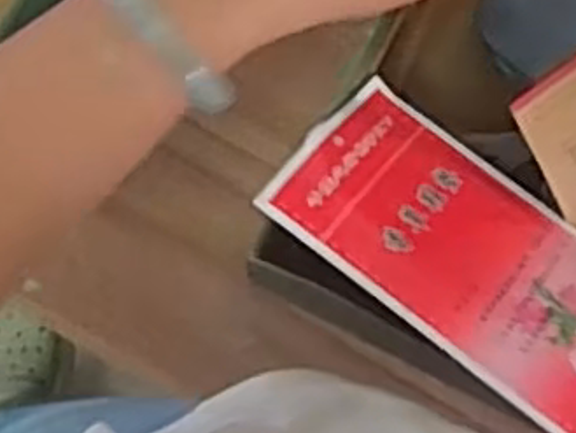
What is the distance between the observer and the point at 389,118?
0.61 metres

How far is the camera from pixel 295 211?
0.56 metres

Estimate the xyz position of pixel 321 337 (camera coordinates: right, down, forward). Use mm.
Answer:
(21, 77, 699)

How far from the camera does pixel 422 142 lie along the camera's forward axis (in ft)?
2.00

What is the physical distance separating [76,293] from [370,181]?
21.5 centimetres

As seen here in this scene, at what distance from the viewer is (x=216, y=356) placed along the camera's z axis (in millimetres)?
696

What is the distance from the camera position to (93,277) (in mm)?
690

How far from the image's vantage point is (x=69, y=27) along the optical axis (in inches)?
14.44

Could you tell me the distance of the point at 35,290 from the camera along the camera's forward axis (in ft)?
2.24

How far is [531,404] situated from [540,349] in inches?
1.18

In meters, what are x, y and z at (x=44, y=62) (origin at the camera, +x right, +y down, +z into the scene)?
(-0.082, -0.052, 0.369)

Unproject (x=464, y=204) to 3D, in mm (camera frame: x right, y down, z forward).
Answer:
(95, -6, 589)

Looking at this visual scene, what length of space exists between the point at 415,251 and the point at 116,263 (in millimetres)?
220

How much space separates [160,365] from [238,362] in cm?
5.0

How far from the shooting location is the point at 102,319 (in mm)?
684

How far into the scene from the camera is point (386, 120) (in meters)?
0.61
